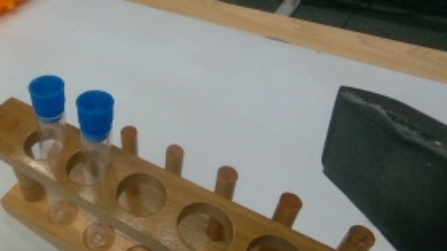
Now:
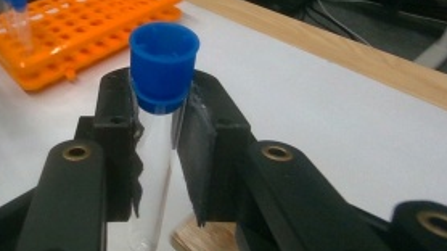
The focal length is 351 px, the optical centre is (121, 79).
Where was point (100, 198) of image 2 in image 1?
on the gripper
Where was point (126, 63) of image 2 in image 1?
out of view
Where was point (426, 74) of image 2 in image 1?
[232, 10]
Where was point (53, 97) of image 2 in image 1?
out of view
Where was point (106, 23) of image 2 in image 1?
out of view
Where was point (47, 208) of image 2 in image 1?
on the gripper
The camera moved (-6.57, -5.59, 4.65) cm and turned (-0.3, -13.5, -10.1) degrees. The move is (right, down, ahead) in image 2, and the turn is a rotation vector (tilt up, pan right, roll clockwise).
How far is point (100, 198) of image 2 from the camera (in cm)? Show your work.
Same point in image 1: it moves with the camera, so can't triangulate
Estimated depth ≈ 5.7 cm
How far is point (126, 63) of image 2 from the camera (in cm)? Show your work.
Same point in image 1: out of view, so can't triangulate
Estimated depth ≈ 42.2 cm
